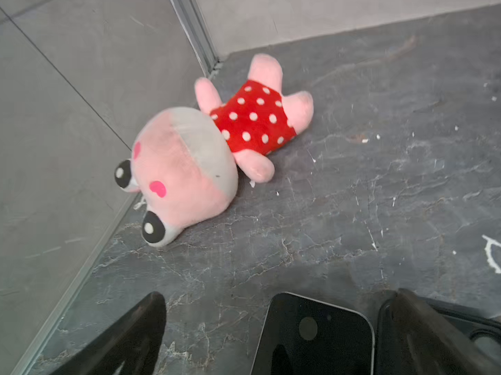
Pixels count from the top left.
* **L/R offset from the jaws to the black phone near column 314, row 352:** right: 2 cm
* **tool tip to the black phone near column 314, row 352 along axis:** 2 cm
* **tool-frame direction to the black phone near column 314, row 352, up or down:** down
